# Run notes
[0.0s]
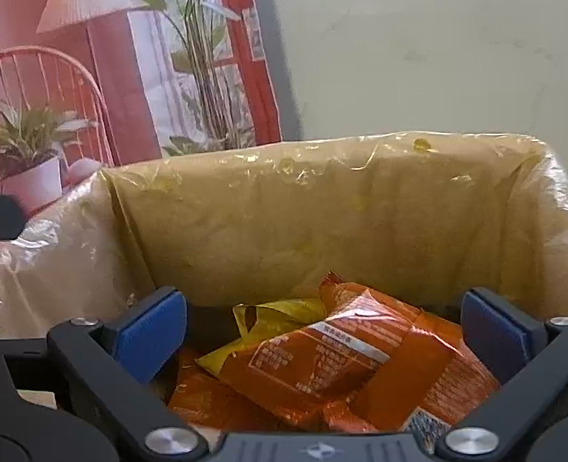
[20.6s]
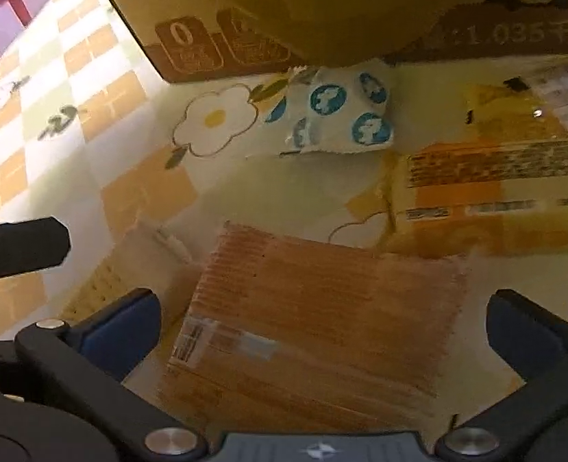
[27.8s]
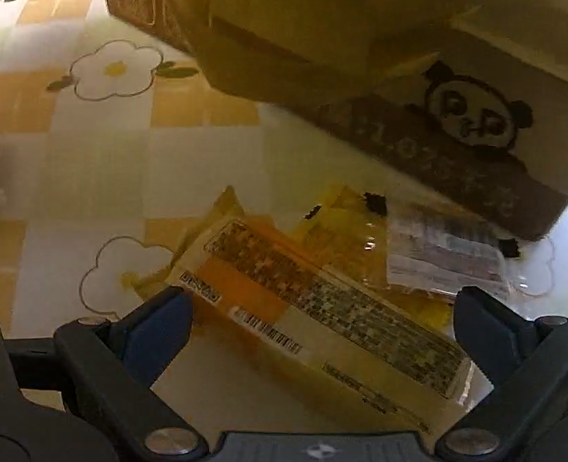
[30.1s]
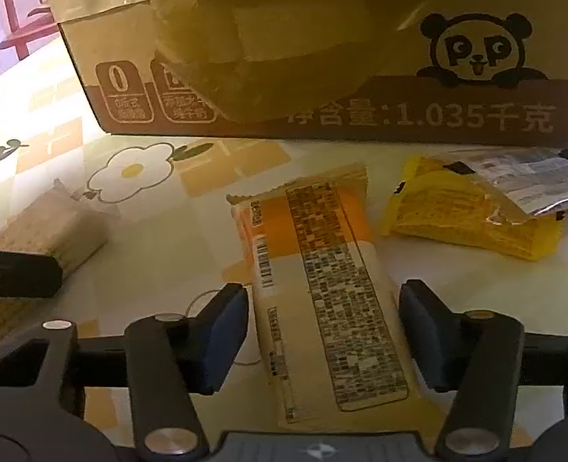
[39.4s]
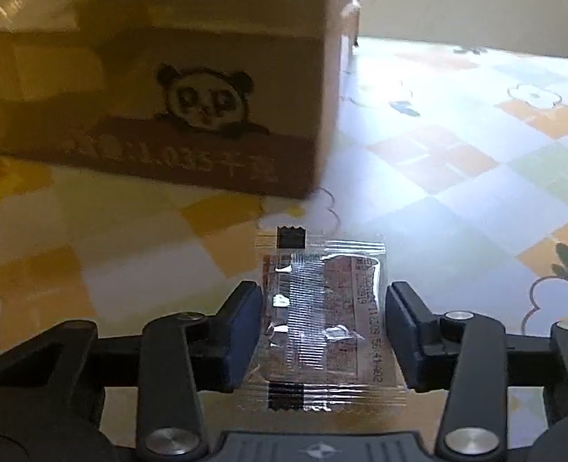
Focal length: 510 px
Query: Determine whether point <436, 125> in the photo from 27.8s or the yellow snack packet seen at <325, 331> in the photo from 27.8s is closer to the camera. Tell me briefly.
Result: The yellow snack packet seen at <325, 331> in the photo from 27.8s, it seems.
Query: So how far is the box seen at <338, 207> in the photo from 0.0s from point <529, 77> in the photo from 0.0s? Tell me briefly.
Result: I'd say 129.8 centimeters.
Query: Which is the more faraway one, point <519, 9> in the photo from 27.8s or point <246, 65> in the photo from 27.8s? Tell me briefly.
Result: Point <246, 65> in the photo from 27.8s, I'd say.
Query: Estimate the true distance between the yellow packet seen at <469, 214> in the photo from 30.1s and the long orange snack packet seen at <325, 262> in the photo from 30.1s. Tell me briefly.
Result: Around 6.7 centimeters, point to point.
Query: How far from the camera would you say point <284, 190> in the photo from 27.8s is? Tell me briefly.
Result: Point <284, 190> in the photo from 27.8s sits about 22.3 centimeters away.
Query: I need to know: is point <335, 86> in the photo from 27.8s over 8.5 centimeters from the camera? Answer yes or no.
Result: yes
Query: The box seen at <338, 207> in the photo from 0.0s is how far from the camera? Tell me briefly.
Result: 30.7 centimeters, roughly.
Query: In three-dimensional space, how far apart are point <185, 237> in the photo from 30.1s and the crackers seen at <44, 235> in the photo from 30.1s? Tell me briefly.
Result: They're about 6.6 centimeters apart.
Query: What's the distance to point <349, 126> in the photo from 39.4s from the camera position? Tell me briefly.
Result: About 29.9 centimeters from the camera.
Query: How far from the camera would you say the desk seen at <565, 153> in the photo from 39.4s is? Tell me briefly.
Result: Roughly 27.2 centimeters from the viewpoint.
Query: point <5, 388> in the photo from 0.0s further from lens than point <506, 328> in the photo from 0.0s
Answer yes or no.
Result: no
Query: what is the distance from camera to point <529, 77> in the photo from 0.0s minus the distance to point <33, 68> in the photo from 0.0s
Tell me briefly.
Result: The gap is 40.2 centimeters.
